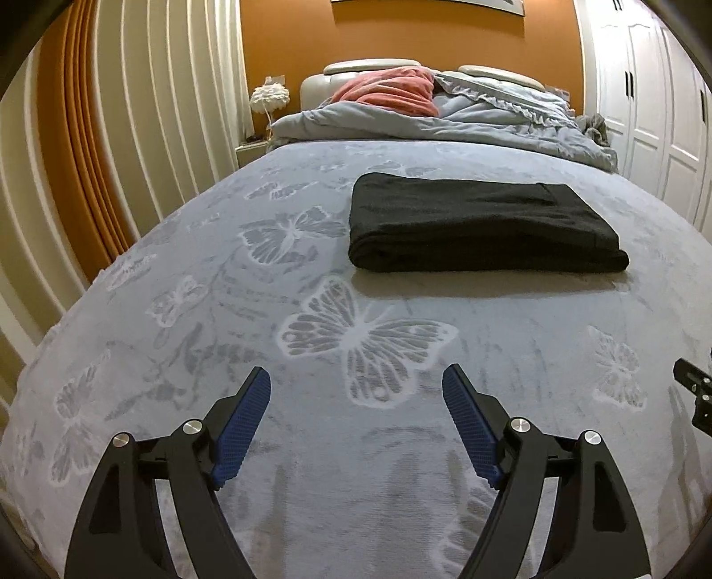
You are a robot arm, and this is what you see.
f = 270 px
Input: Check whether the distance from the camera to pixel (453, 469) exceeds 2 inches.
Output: Yes.
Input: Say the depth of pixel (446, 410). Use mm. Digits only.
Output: 130
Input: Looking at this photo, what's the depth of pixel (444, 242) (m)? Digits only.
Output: 0.203
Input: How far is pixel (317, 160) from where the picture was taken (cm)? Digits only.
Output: 64.3
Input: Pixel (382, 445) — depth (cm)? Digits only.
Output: 11.9
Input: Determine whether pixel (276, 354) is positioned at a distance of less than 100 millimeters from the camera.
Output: No.
